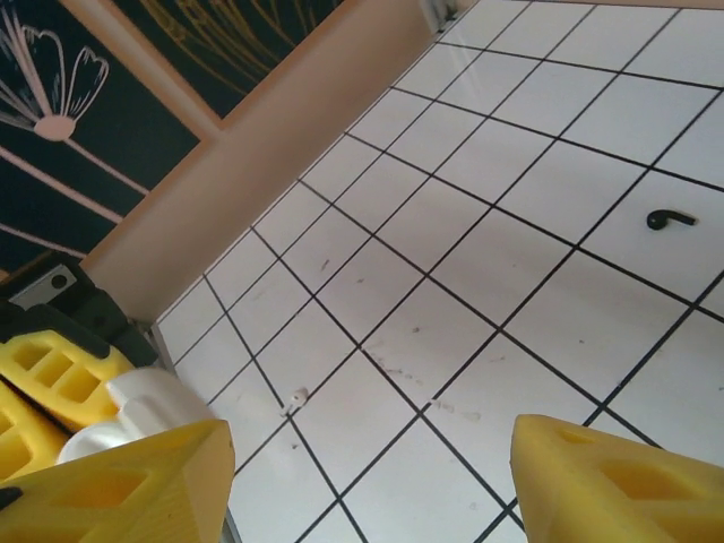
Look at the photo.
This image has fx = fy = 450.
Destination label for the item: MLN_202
**How far into the scene is the spot near (143, 398), counting from the camera in mm?**
About 134 mm from the camera.

**Is distance camera to the point at (386, 439) smaller than 200 mm? Answer yes or no.**
no

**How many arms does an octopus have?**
Eight arms

**Depth reading at the point at (658, 325) in mm?**
I'd say 328 mm.

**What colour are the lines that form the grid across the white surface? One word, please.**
Black

**Find the distance between the point at (31, 413) and the camera. I need it in mm.**
Close to 137 mm.

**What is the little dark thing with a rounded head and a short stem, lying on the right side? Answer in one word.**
Earbud

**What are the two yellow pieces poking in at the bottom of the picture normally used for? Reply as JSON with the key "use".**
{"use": "gripping and picking up objects"}

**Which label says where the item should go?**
The item should go to MLN_202.

